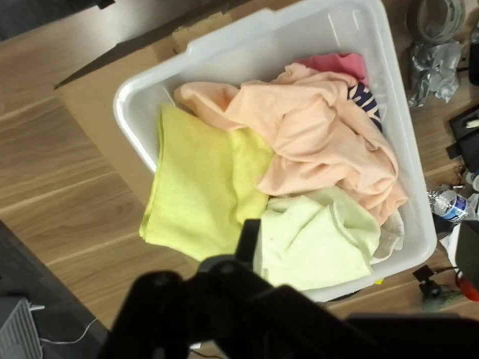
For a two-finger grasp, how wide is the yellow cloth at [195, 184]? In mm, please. 132 mm
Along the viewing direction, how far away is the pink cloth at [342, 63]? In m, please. 0.418 m
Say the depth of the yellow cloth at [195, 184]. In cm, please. 38.8 cm
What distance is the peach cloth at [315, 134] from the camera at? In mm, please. 405 mm
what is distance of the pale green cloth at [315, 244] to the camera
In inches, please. 16.7 in
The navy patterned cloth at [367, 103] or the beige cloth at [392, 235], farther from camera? the beige cloth
